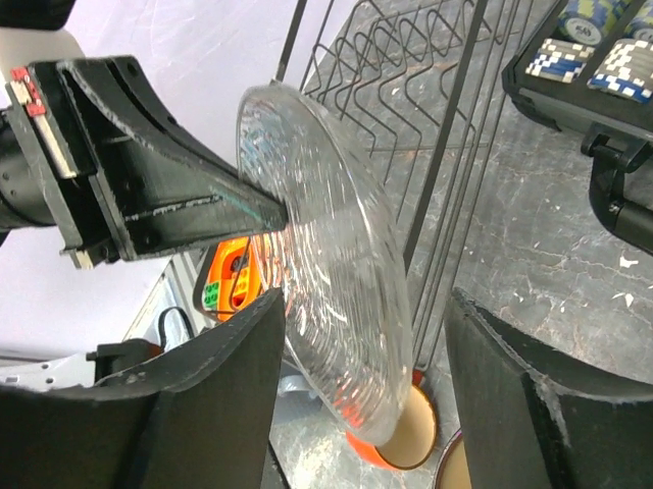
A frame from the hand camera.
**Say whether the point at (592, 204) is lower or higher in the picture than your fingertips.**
Higher

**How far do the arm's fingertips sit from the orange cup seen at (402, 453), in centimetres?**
About 22.9 centimetres

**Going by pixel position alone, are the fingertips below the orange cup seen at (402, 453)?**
No

